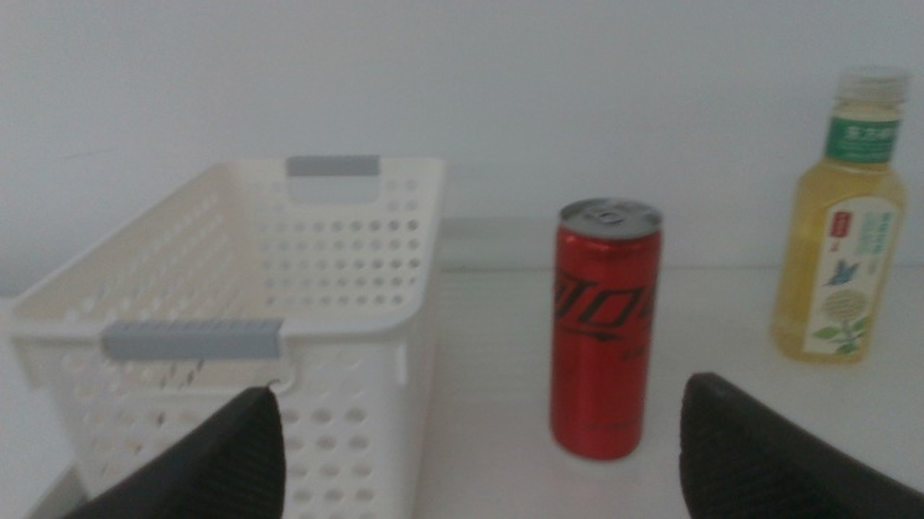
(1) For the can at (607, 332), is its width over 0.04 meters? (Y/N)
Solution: Y
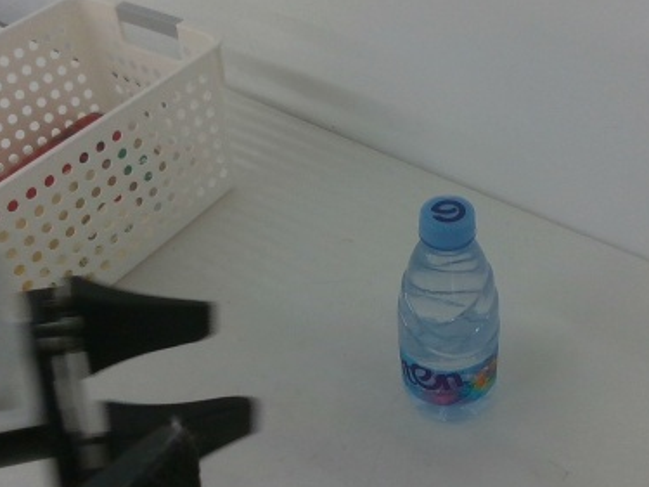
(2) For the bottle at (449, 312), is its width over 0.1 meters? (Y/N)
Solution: N
